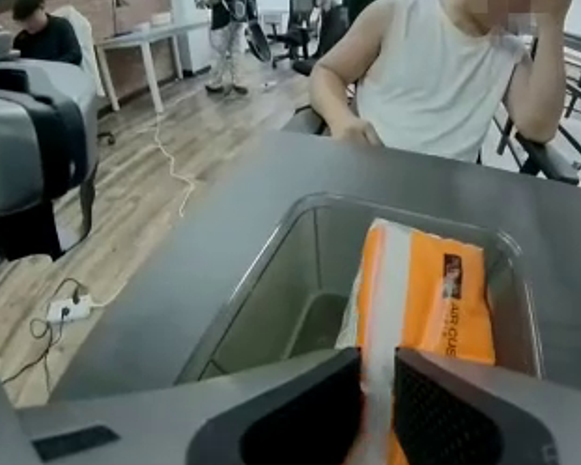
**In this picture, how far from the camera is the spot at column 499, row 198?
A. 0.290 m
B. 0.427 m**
A. 0.290 m

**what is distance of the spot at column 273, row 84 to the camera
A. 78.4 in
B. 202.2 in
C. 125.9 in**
C. 125.9 in

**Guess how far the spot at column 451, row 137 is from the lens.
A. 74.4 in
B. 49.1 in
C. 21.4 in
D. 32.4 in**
C. 21.4 in

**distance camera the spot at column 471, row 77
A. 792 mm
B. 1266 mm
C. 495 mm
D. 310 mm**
C. 495 mm

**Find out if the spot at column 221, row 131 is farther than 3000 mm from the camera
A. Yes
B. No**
B. No

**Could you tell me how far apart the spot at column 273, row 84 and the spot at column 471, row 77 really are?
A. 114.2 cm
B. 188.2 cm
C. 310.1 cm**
C. 310.1 cm

